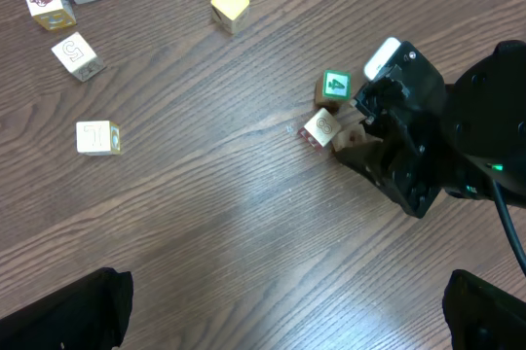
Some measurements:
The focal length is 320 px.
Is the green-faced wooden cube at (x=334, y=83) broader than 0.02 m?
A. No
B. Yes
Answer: B
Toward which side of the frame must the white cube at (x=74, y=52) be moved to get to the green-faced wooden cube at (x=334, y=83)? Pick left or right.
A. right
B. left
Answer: A
